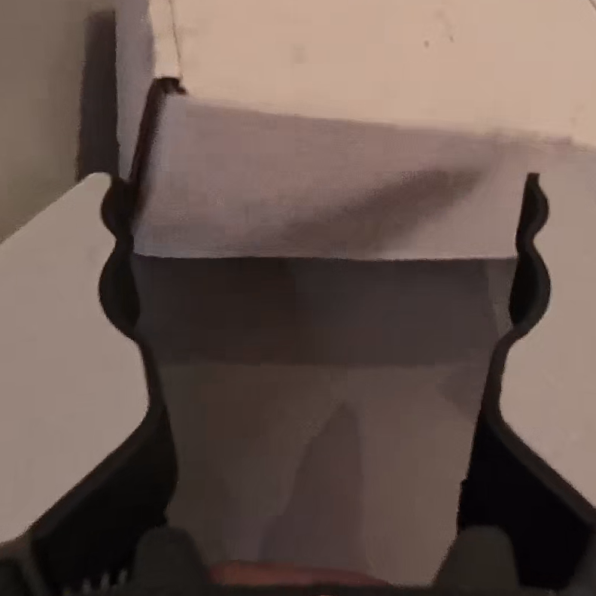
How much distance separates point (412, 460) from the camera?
21.6 cm

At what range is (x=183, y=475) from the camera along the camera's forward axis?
0.594 ft

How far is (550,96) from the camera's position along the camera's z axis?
0.150 metres

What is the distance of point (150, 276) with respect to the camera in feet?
0.619

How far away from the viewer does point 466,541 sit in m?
0.062

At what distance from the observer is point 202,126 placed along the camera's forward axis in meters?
0.116

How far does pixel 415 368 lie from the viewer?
22.5 cm

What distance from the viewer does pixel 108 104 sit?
0.194 m
